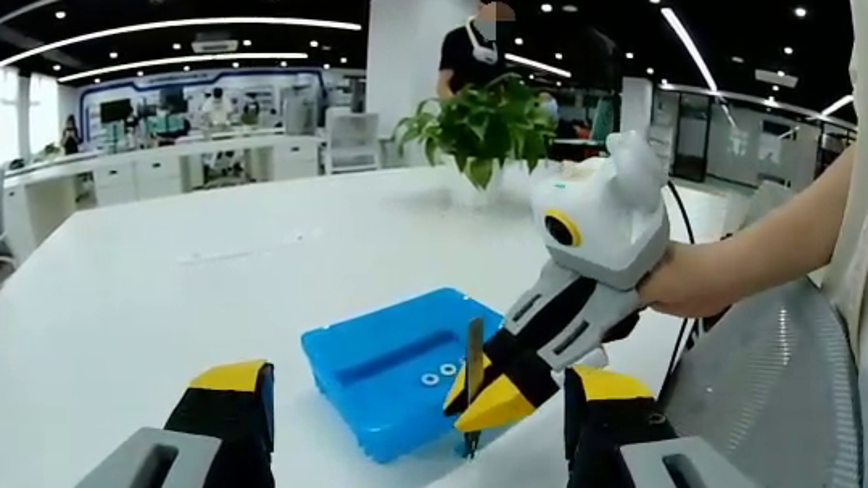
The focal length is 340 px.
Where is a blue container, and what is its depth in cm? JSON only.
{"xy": [374, 359], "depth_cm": 29.4}
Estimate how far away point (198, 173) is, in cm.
372.2
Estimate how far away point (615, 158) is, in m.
0.16
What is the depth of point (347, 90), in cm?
500.2
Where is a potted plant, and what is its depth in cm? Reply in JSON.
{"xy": [495, 123], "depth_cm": 73.0}
